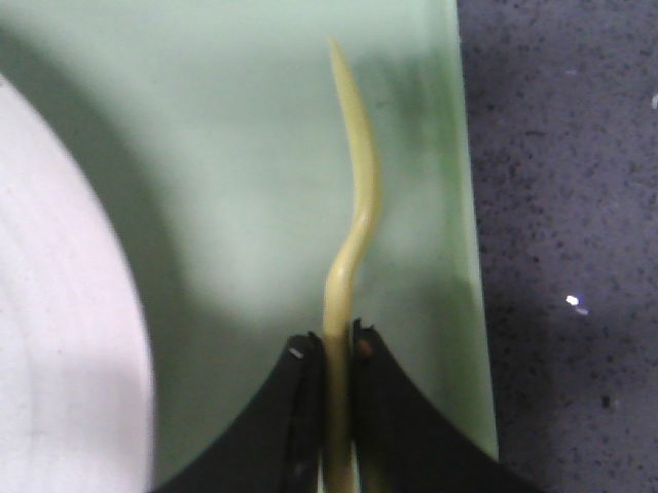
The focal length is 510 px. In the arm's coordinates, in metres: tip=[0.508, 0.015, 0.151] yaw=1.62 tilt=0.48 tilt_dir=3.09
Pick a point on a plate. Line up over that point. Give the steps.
Plate: pixel (76, 385)
Going straight down, the gripper lands at: (338, 373)
Gap right in the picture ≈ -0.068 m
Gap up in the picture ≈ -0.005 m
Picture right, in the arm's axes = (cos(yaw), sin(yaw)) = (cos(1.62), sin(1.62)) = (-0.049, 0.999)
Picture up, in the arm's axes = (-sin(yaw), cos(yaw)) = (-0.999, -0.049)
Move = gap right × picture right + gap up × picture up = -0.068 × (-0.049, 0.999) + (-0.005) × (-0.999, -0.049) = (0.008, -0.068) m
New position = tip + move = (0.508, 0.015) + (0.008, -0.068) = (0.516, -0.053) m
Distance to move = √(0.008² + (-0.068)²) = 0.068 m
Lined up before moving (within 0.02 m)? 0.068 ≥ 0.02, so no
